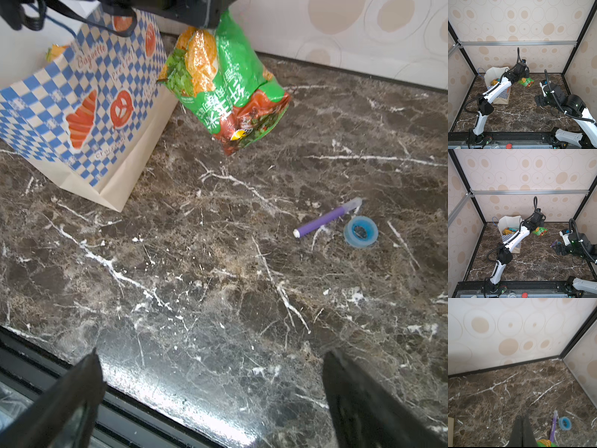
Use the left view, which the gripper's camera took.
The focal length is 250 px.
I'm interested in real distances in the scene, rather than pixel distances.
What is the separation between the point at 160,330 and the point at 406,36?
2.306ft

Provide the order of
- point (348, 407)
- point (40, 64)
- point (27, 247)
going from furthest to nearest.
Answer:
point (27, 247) > point (40, 64) > point (348, 407)

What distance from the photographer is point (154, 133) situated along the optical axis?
496 millimetres

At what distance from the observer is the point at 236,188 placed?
0.492 m

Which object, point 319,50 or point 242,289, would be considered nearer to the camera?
point 242,289

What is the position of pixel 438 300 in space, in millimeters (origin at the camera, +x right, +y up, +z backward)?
(340, -114, -415)

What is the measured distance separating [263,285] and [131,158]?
1.037ft

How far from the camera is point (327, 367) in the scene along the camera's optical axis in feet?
0.312

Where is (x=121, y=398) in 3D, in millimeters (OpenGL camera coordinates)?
(-162, -257, -391)

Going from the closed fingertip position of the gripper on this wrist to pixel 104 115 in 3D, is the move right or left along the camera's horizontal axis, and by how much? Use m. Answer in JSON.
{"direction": "left", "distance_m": 0.161}

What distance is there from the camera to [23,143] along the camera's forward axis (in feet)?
1.150

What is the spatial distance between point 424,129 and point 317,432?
21.47 inches

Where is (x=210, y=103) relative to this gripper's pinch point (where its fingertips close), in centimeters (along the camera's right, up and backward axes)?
(-1.2, 17.0, -17.0)

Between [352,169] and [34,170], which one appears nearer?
[352,169]

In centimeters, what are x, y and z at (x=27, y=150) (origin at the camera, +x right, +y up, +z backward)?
(-30.5, 10.6, -37.4)

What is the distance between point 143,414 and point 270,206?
0.384m

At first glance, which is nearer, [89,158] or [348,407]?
[348,407]

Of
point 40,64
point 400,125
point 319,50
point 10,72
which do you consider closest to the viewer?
point 10,72

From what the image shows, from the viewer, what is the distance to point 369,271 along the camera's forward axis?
17.09 inches

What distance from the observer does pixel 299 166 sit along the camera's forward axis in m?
0.502

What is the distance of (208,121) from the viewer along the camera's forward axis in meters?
0.280

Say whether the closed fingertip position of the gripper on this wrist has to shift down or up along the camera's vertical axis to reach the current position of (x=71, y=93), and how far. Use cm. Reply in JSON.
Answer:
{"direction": "up", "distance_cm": 18.7}

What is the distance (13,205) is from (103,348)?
13.60 inches

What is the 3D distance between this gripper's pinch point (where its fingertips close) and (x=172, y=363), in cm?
35.5

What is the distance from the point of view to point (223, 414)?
1.244ft

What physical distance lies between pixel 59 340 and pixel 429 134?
77.7 cm

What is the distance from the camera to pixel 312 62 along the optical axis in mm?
604
